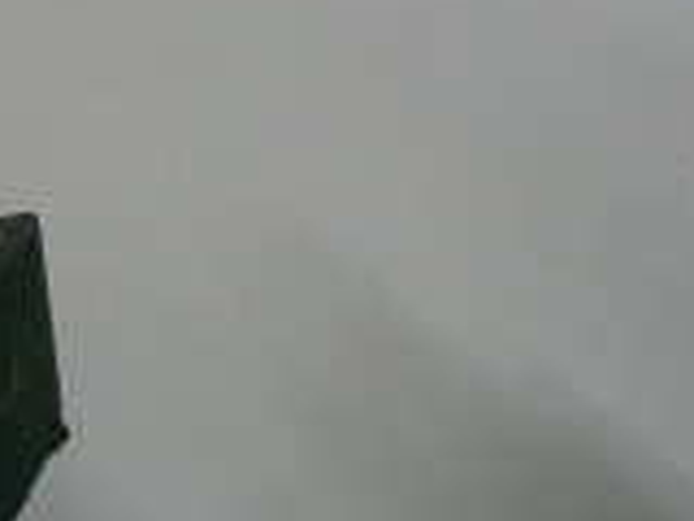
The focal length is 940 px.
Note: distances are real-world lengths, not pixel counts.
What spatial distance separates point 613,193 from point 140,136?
8.8 cm

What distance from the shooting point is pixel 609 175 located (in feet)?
0.513

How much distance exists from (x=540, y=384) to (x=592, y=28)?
71mm

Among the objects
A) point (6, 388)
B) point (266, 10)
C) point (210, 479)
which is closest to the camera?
point (6, 388)

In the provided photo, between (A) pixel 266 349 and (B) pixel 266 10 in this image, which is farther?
(B) pixel 266 10

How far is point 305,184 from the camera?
0.167m

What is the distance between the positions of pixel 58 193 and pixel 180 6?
4.9 centimetres

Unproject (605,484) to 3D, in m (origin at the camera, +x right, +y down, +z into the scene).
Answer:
(0.036, 0.031, 0.130)

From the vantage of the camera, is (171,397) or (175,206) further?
(175,206)

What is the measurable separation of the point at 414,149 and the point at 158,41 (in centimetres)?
6.2

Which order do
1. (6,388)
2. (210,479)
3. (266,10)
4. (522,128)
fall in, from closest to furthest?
(6,388), (210,479), (522,128), (266,10)

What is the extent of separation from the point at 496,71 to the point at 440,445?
0.234 feet

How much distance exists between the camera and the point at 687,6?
0.171m

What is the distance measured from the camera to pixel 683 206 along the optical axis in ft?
0.495

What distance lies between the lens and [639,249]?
0.486 feet

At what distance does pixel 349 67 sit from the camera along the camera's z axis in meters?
0.179

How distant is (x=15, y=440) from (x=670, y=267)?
100 mm

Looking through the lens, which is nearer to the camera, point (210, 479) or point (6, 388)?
point (6, 388)

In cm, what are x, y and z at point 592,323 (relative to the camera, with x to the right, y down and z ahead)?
(3.7, 1.0, 14.3)

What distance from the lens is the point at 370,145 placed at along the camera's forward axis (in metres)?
0.169

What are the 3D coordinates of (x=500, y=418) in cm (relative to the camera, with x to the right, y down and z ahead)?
(2.3, 2.3, 13.8)

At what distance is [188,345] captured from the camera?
0.154m

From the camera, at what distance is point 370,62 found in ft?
0.587
